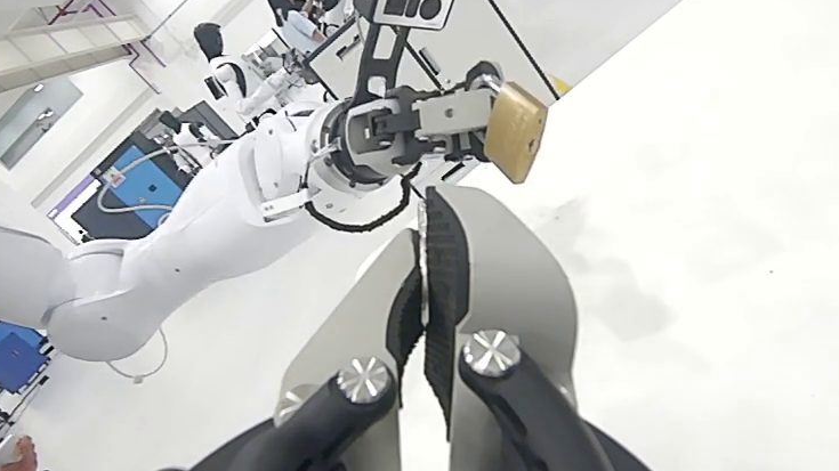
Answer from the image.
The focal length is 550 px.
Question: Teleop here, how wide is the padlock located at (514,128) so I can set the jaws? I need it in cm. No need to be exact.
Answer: 3 centimetres

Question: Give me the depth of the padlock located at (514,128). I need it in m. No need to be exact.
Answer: 0.31 metres

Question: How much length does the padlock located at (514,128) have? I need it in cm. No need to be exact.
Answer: 5 centimetres

